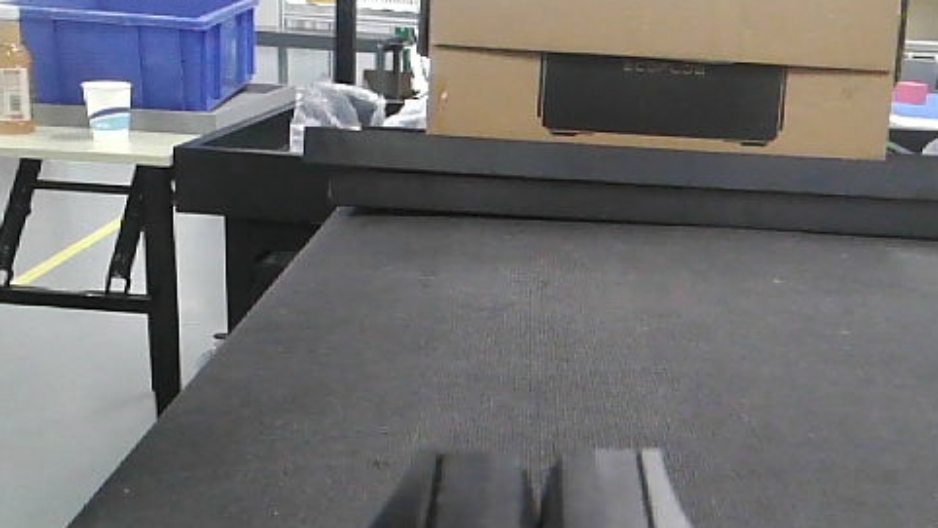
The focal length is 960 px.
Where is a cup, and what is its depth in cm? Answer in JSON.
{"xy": [108, 106], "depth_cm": 138.4}
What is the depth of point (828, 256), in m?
0.840
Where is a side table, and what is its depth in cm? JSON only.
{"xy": [37, 143], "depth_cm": 138.4}
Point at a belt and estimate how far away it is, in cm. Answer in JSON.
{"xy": [796, 363], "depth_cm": 62.1}
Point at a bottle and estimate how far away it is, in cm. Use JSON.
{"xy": [8, 71], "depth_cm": 141.5}
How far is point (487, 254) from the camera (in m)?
0.844
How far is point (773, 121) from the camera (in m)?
0.963
